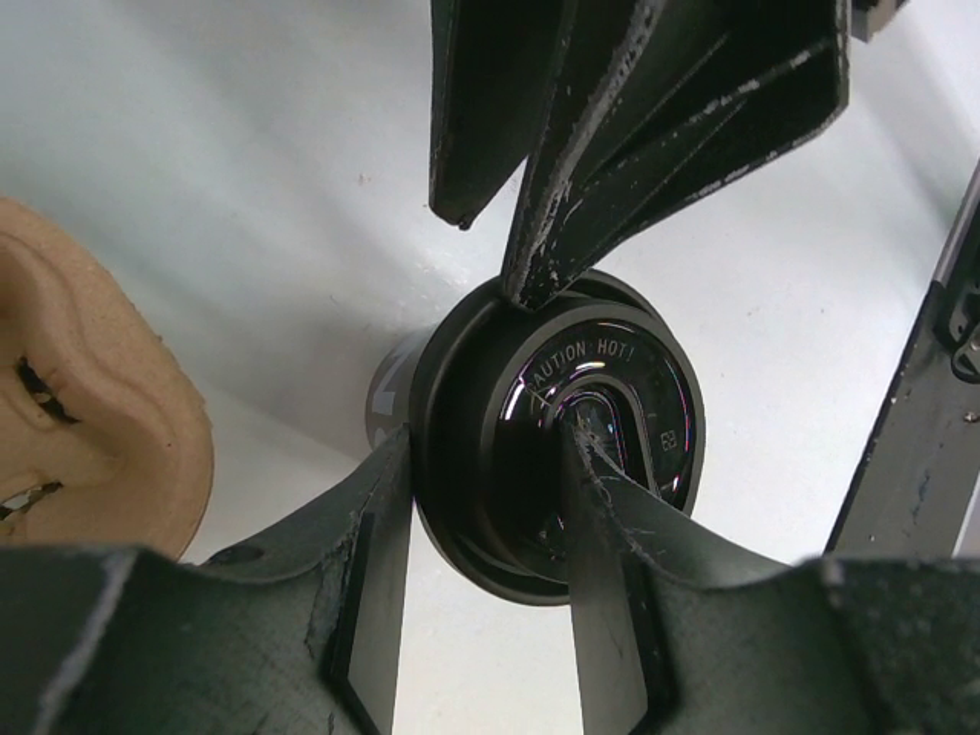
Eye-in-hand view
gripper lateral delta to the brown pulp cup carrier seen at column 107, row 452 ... 4 inches to the left
